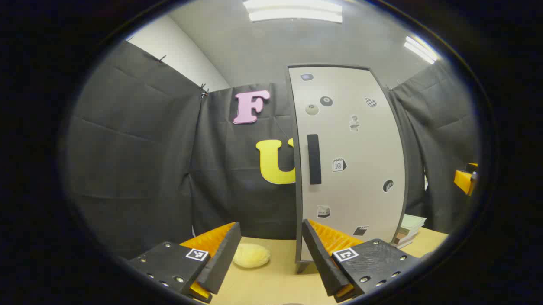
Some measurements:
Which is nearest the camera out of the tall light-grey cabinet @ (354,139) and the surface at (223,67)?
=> The tall light-grey cabinet @ (354,139) is in front.
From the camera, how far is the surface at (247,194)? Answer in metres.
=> The camera is 0.761 metres from the surface at (247,194).
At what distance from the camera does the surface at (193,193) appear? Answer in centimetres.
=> Depth: 82.2 centimetres.
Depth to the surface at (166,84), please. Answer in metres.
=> The depth is 0.747 metres.
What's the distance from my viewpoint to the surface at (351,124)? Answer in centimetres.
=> Maybe 37.3 centimetres.
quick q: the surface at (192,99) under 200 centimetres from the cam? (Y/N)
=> Y.
